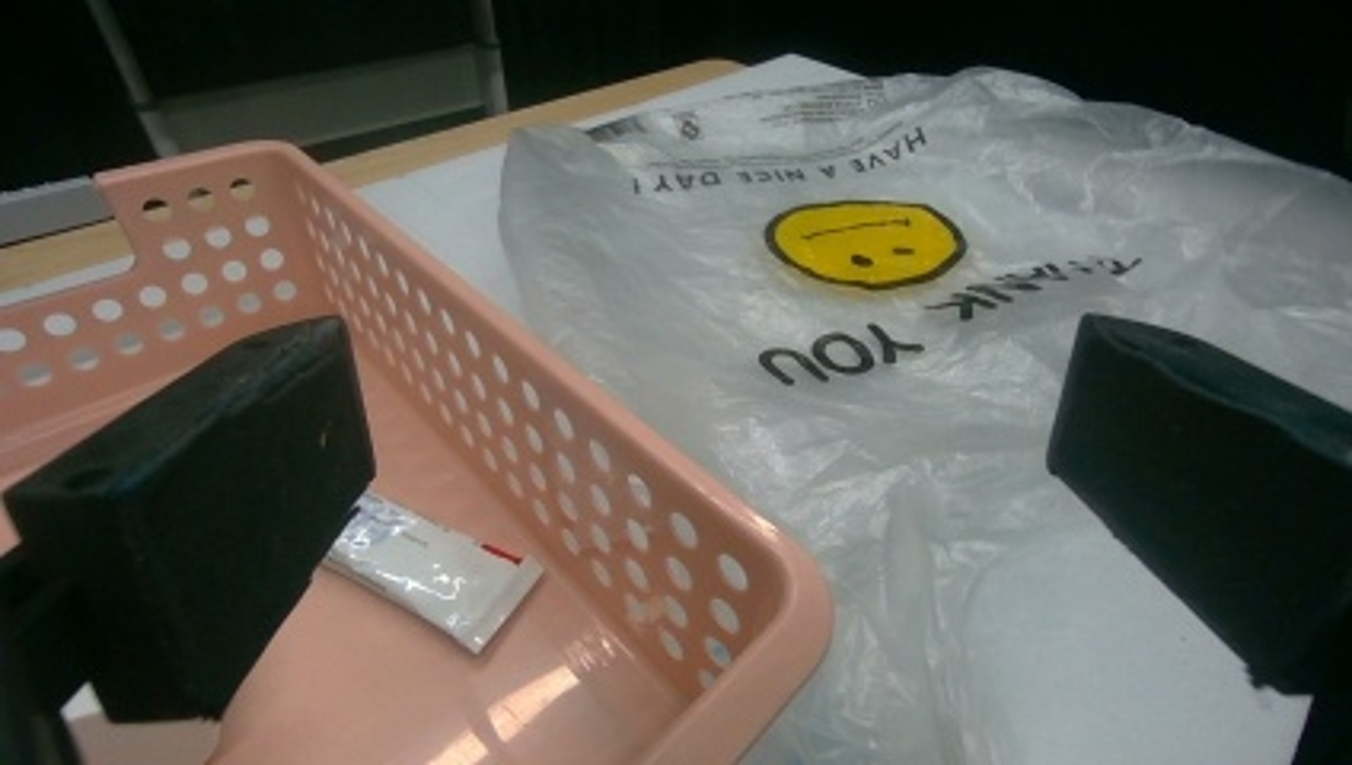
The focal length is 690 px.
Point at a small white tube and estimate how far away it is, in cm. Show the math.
Location: (435, 565)
Edge pixels: (406, 610), (453, 530)
Apparent size = √((453 − 406)² + (610 − 530)²) = 93 px
True size ≈ 2.7 cm
Depth = focal length × true size / apparent size = 690 × 2.7 / 93 = 20.0 cm
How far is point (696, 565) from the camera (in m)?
0.157
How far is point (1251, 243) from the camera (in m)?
0.396
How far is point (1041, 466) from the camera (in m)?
0.262
